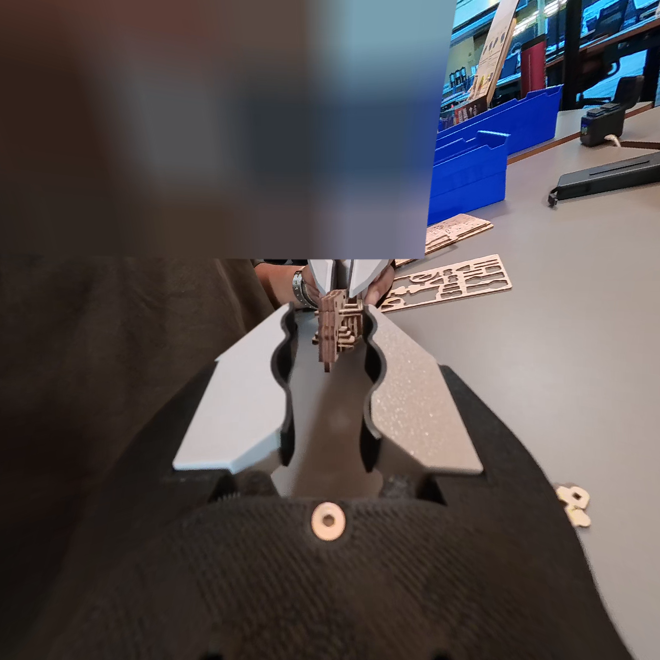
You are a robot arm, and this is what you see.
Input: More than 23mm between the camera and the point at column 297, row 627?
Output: Yep
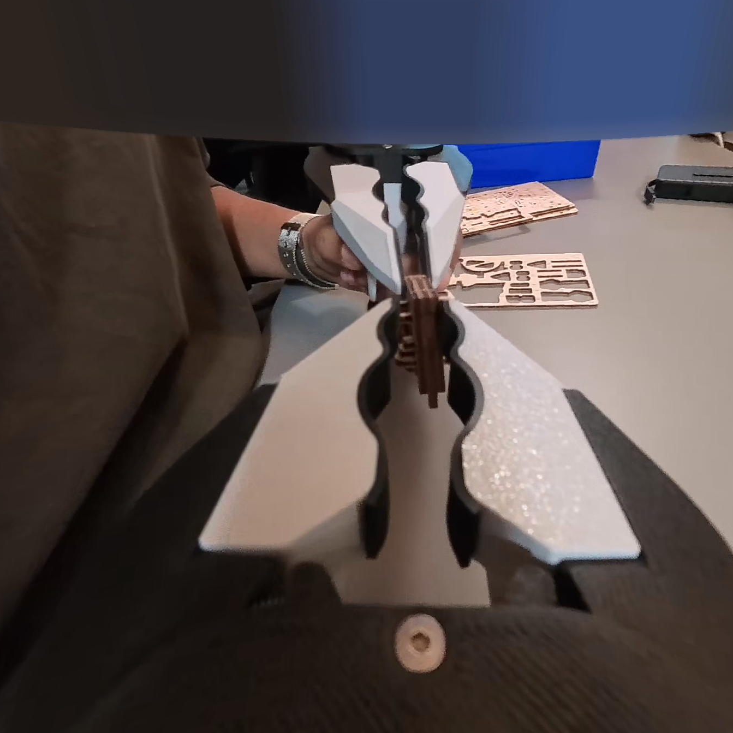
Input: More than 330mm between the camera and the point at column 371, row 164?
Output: Nope
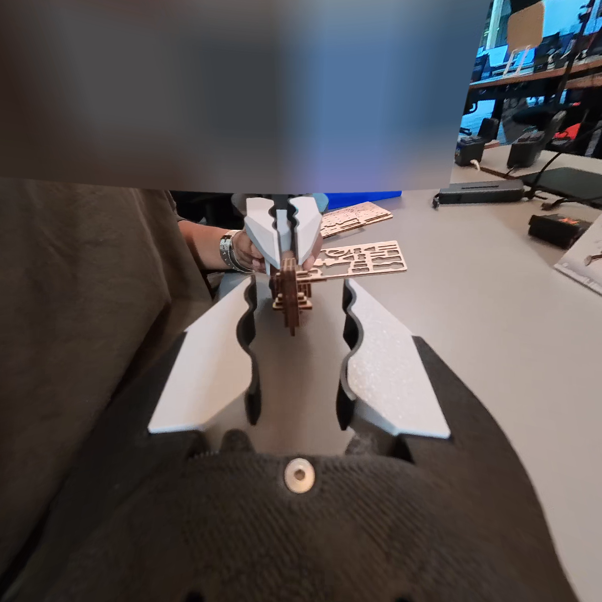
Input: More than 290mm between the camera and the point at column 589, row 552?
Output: Nope
